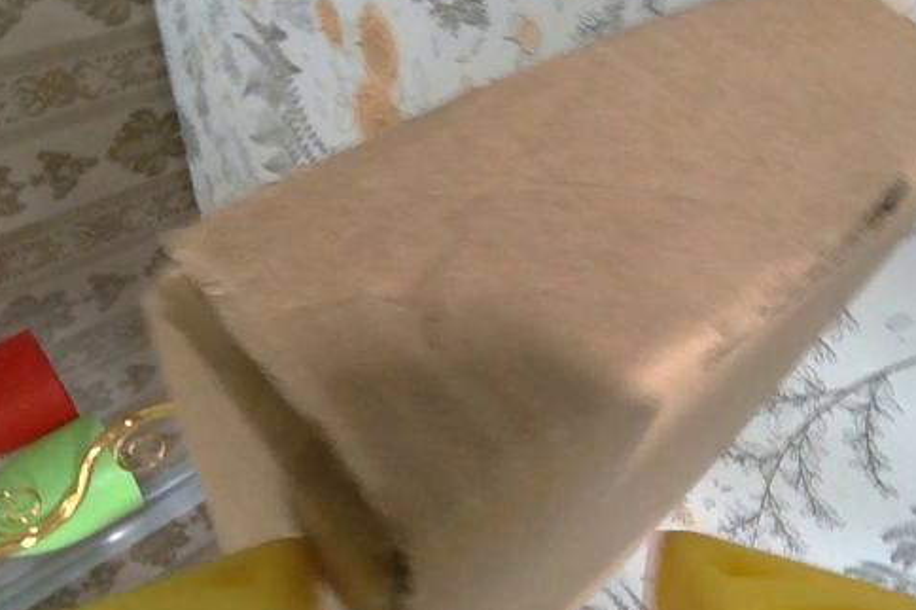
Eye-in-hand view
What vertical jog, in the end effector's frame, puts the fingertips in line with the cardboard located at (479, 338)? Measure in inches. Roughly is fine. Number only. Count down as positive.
-1

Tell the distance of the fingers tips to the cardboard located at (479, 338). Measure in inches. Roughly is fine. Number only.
1

